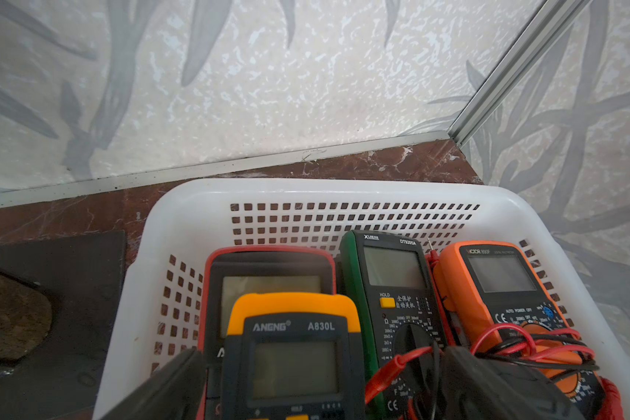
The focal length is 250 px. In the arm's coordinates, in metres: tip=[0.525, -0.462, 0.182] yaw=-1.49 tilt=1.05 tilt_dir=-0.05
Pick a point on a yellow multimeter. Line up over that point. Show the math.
Yellow multimeter: pixel (294, 368)
Spot straight below the gripper: (307, 367)
Error right in the image ~ -0.006 m
Error up in the image ~ -0.001 m
Image right, in the arm's axes = (cos(yaw), sin(yaw)) = (cos(-1.49), sin(-1.49)) = (0.081, -0.997)
Image up, in the arm's axes = (-sin(yaw), cos(yaw)) = (0.997, 0.081)
Move = error right * image right + error up * image up = -0.006 * (0.081, -0.997) + (-0.001) * (0.997, 0.081) = (-0.001, 0.006) m
Target = tip + move = (0.525, -0.462) + (-0.001, 0.006) = (0.524, -0.456) m
Distance to move = sqrt((-0.001)**2 + 0.006**2) = 0.006 m
Lined up already (within 0.02 m)? 0.006 < 0.02, so yes
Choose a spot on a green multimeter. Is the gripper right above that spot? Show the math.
Green multimeter: pixel (391, 268)
Spot straight below the gripper: (307, 367)
Error right in the image ~ 0.085 m
Error up in the image ~ 0.079 m
Image right, in the arm's axes = (cos(yaw), sin(yaw)) = (cos(-1.49), sin(-1.49)) = (0.081, -0.997)
Image up, in the arm's axes = (-sin(yaw), cos(yaw)) = (0.997, 0.081)
Move = error right * image right + error up * image up = 0.085 * (0.081, -0.997) + 0.079 * (0.997, 0.081) = (0.086, -0.078) m
Target = tip + move = (0.525, -0.462) + (0.086, -0.078) = (0.611, -0.540) m
Distance to move = sqrt(0.086**2 + (-0.078)**2) = 0.116 m
Lined up (within 0.02 m)? 0.116 >= 0.02, so no
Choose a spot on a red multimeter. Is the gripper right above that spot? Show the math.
Red multimeter: pixel (268, 265)
Spot straight below the gripper: (307, 367)
Error right in the image ~ -0.025 m
Error up in the image ~ 0.055 m
Image right, in the arm's axes = (cos(yaw), sin(yaw)) = (cos(-1.49), sin(-1.49)) = (0.081, -0.997)
Image up, in the arm's axes = (-sin(yaw), cos(yaw)) = (0.997, 0.081)
Move = error right * image right + error up * image up = -0.025 * (0.081, -0.997) + 0.055 * (0.997, 0.081) = (0.053, 0.029) m
Target = tip + move = (0.525, -0.462) + (0.053, 0.029) = (0.578, -0.433) m
Distance to move = sqrt(0.053**2 + 0.029**2) = 0.060 m
Lined up (within 0.02 m)? 0.060 >= 0.02, so no
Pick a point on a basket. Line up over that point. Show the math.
Basket: pixel (315, 192)
Spot straight below the gripper: (307, 367)
Error right in the image ~ 0.007 m
Error up in the image ~ 0.122 m
Image right, in the arm's axes = (cos(yaw), sin(yaw)) = (cos(-1.49), sin(-1.49)) = (0.081, -0.997)
Image up, in the arm's axes = (-sin(yaw), cos(yaw)) = (0.997, 0.081)
Move = error right * image right + error up * image up = 0.007 * (0.081, -0.997) + 0.122 * (0.997, 0.081) = (0.122, 0.003) m
Target = tip + move = (0.525, -0.462) + (0.122, 0.003) = (0.647, -0.459) m
Distance to move = sqrt(0.122**2 + 0.003**2) = 0.122 m
Lined up already (within 0.02 m)? 0.122 >= 0.02, so no
